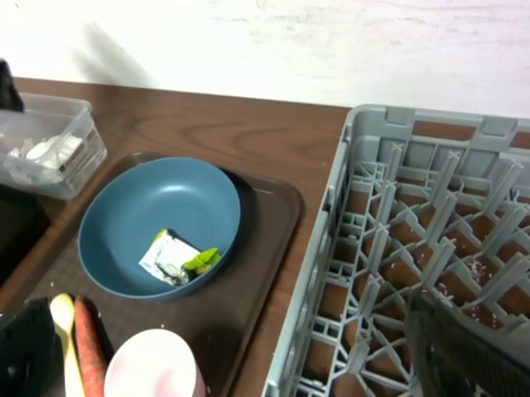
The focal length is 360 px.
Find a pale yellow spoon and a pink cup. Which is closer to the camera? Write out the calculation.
Pale yellow spoon: pixel (62, 303), depth ≈ 43.0 cm
Pink cup: pixel (152, 369), depth ≈ 29.0 cm
Compare the depths: 29.0 < 43.0
Answer: pink cup
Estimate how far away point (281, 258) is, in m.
0.419
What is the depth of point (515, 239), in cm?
37.3
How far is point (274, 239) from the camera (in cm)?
44.1
